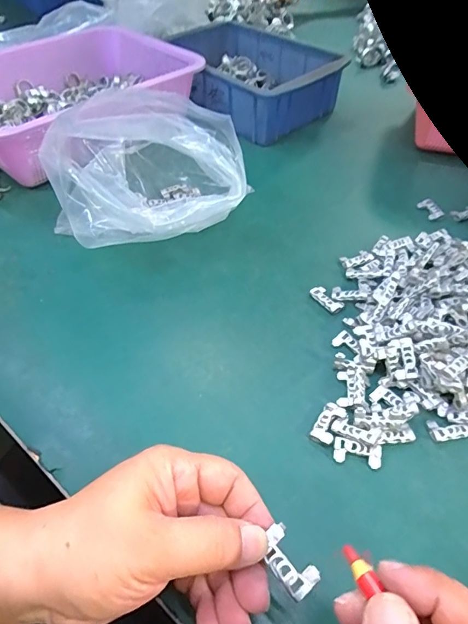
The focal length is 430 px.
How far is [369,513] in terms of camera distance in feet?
0.850

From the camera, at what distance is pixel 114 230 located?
0.373 metres

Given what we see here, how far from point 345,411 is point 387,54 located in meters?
0.693

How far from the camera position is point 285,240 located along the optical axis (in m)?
0.434

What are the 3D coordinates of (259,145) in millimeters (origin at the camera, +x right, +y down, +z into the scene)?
(34, -219, 562)

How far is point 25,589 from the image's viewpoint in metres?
0.176

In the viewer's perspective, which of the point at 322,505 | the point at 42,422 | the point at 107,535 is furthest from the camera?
the point at 42,422

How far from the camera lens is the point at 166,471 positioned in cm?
20.3

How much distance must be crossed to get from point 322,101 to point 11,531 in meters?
0.608

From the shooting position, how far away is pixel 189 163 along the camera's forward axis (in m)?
0.478

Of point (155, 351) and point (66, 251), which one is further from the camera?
point (66, 251)

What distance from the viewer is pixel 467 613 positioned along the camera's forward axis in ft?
0.476

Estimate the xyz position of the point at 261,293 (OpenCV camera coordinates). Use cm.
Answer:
(2.5, -1.7, 38.3)

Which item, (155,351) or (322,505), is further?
(155,351)

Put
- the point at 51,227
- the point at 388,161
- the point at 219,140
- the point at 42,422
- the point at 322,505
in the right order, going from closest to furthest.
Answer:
the point at 322,505
the point at 42,422
the point at 219,140
the point at 51,227
the point at 388,161

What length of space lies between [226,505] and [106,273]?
0.252 m

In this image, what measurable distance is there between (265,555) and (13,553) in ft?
0.360

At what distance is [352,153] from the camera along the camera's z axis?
54.7 cm

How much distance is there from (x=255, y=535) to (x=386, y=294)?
237 millimetres

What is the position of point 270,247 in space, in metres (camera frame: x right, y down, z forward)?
(0.037, -0.064, 0.427)

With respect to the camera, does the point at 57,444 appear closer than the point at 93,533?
No

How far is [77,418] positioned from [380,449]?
0.210m

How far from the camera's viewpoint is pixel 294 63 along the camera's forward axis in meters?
0.644
